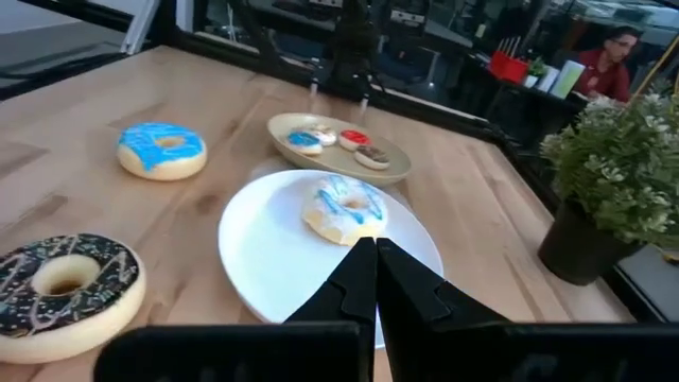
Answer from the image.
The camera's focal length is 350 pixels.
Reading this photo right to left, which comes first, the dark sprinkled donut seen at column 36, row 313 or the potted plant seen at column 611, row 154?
the potted plant

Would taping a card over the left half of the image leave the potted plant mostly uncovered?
yes

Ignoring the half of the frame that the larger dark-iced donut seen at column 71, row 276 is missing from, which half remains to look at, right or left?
left

